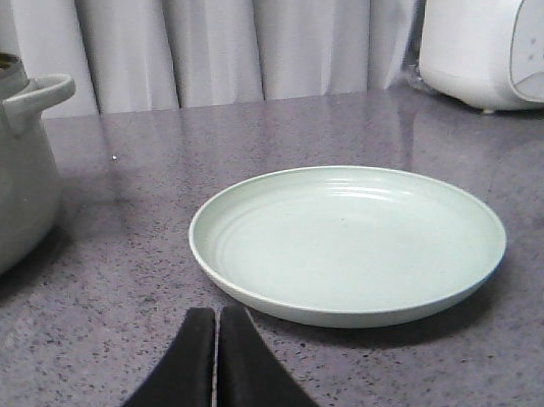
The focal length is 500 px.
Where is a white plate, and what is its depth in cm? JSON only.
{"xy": [334, 245], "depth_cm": 35.1}
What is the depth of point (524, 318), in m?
0.278
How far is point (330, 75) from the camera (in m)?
0.748
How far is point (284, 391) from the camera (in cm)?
8.2
